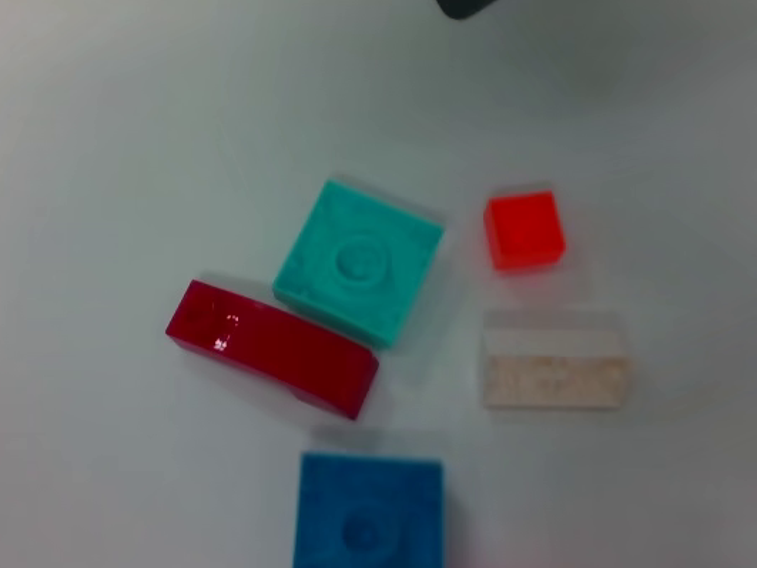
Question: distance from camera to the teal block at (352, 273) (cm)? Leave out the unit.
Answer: 20.6

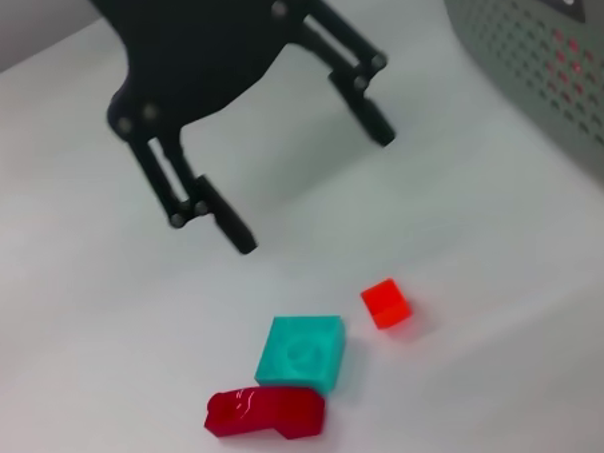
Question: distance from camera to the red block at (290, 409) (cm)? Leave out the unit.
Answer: 31.4

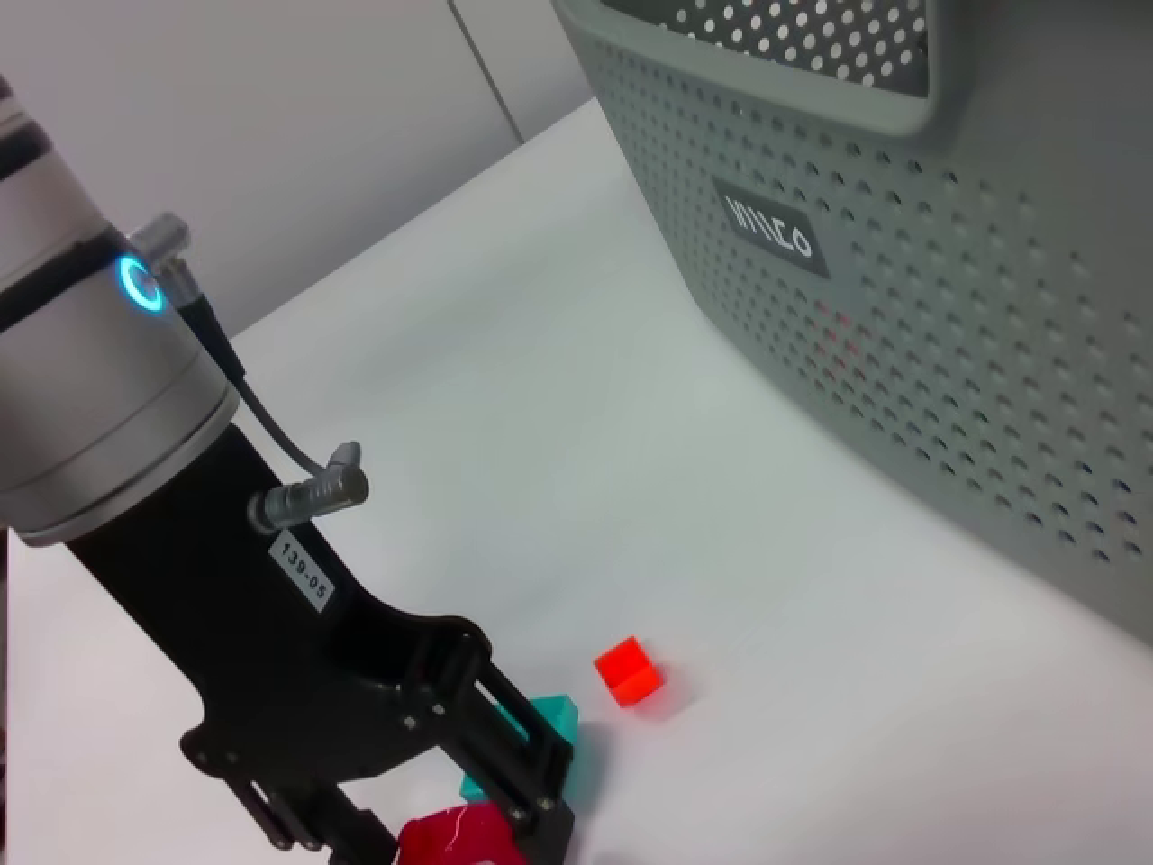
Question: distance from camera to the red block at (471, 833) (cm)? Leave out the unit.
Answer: 31.7

